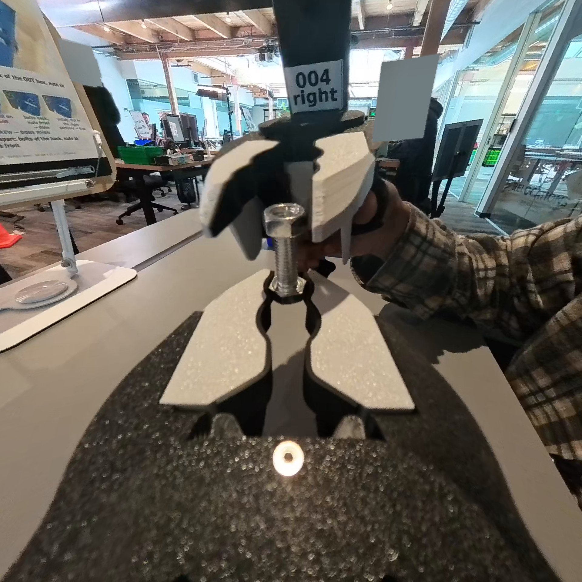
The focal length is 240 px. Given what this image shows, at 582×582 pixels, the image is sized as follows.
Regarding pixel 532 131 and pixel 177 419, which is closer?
pixel 177 419

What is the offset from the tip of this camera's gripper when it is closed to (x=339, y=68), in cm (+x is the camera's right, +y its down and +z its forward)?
(3.3, -13.6, 1.7)

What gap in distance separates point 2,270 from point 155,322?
110.2cm

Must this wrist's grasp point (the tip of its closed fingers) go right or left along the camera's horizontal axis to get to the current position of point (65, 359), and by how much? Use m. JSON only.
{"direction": "left", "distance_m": 0.262}

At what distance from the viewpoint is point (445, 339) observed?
0.326m

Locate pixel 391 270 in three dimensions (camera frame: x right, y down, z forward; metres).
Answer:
(0.098, -0.020, 0.239)

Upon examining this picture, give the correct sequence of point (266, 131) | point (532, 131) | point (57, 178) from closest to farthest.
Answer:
point (266, 131) < point (57, 178) < point (532, 131)

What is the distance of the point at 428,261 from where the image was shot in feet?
0.773

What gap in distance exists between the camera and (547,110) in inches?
106.32

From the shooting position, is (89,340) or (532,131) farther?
(532,131)

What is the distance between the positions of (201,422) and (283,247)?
0.218ft

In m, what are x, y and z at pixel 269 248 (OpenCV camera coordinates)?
(-0.052, -0.100, 0.573)

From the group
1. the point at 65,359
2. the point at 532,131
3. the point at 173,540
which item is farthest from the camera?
the point at 532,131

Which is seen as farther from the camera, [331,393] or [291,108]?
[291,108]

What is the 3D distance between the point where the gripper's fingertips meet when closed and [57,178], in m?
0.410

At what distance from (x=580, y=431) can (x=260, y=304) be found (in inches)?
13.59

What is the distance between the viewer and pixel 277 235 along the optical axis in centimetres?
9.4

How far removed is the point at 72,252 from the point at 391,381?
21.84 inches

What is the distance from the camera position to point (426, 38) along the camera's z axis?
2827mm

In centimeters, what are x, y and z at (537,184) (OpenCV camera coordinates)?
(270.1, -116.2, 267.2)

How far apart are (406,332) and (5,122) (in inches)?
22.24

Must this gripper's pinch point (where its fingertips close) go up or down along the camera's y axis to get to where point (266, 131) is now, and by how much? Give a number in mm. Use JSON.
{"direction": "up", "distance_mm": 96}

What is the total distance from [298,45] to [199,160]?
9.135 feet

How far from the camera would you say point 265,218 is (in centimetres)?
9.3

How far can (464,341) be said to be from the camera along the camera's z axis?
0.324 meters

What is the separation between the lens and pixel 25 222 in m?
2.888

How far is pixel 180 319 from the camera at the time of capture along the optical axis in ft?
1.149
